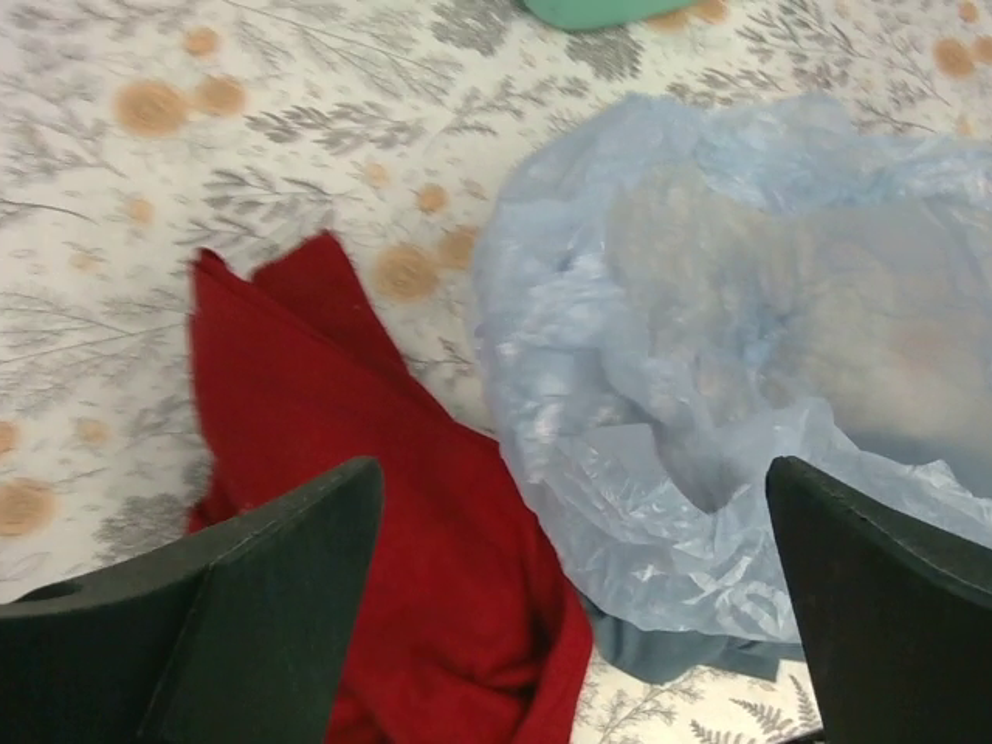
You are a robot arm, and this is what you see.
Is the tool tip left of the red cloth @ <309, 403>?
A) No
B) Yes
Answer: A
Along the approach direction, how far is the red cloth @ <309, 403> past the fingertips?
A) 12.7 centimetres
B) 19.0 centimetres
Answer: A
